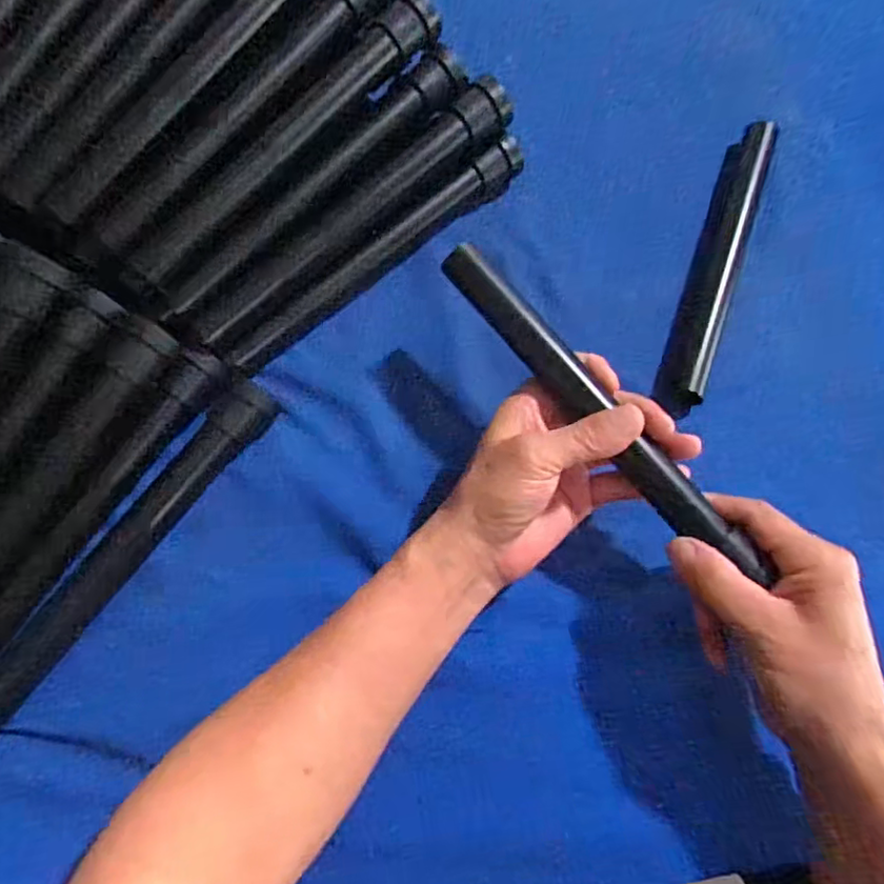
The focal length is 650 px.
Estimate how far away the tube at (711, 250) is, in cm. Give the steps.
Edge pixels: (756, 121), (672, 415)
Physical size ≈ 21.0 cm
Apparent size = √((756 - 672)² + (415 - 121)²) = 306 px
Depth = focal length · physical size / apparent size = 650 · 21.0 / 306 = 44.6 cm
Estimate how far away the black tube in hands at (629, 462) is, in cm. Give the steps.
Edge pixels: (449, 255), (764, 588)
Physical size ≈ 25.4 cm
Apparent size = √((764 - 449)² + (588 - 255)²) = 458 px
Depth = focal length · physical size / apparent size = 650 · 25.4 / 458 = 36.0 cm
